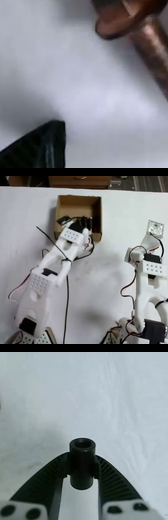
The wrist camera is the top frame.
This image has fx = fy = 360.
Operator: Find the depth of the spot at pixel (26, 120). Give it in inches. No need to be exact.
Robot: 5 in
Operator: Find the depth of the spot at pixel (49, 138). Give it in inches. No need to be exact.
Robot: 5 in
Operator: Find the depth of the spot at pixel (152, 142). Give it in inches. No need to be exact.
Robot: 5 in
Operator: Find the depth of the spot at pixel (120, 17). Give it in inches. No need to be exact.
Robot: 4 in
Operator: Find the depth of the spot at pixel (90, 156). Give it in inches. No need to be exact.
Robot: 5 in
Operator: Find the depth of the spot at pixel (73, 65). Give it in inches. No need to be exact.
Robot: 4 in
